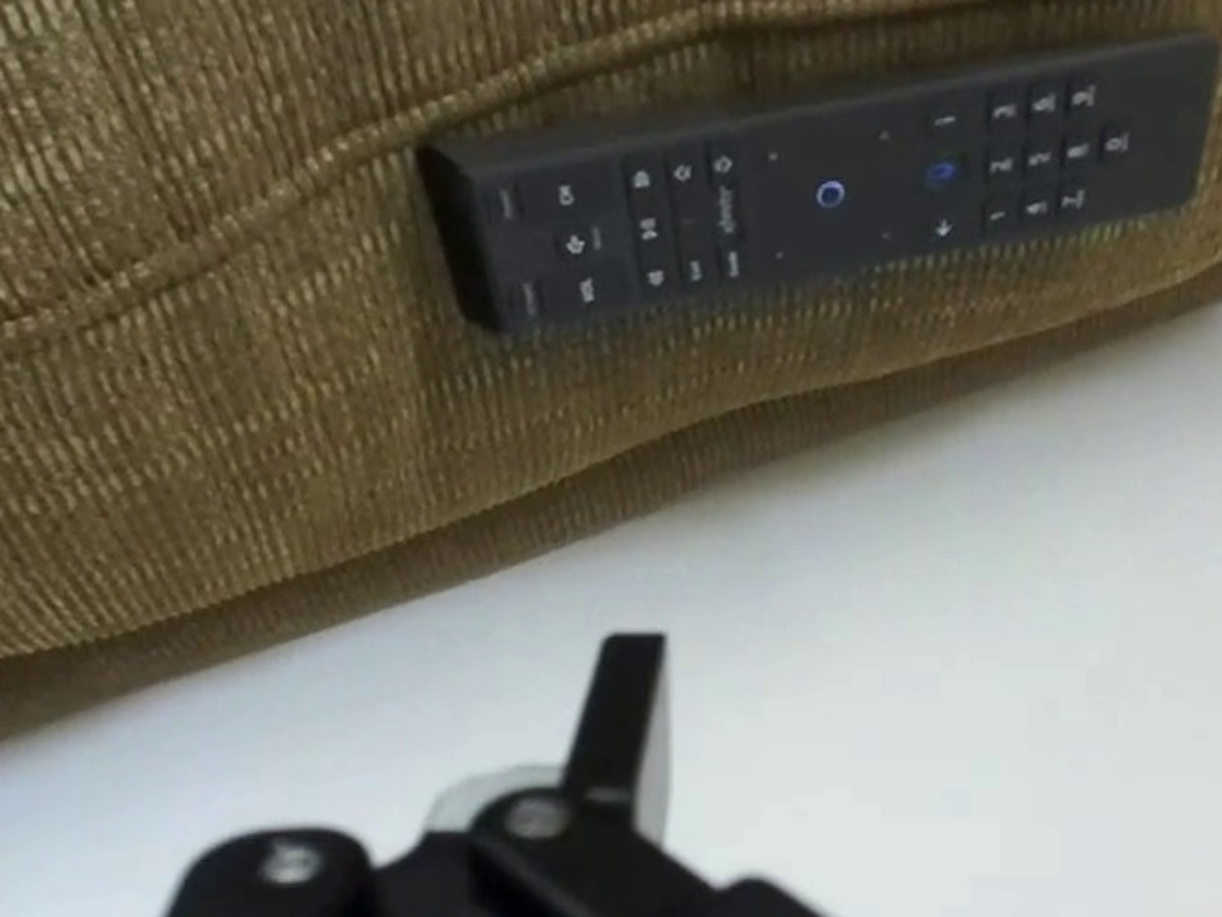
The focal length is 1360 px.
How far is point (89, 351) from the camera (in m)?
0.288
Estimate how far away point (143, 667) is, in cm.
40.6
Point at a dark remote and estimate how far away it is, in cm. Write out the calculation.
Location: (610, 217)
Endpoints: (444, 242), (1207, 132)
Size in the image = √((1207 - 444)² + (242 - 132)²) = 771 px
True size ≈ 18.5 cm
Depth = focal length × true size / size in the image = 1360 × 18.5 / 771 = 32.6 cm
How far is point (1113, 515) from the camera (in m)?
0.472
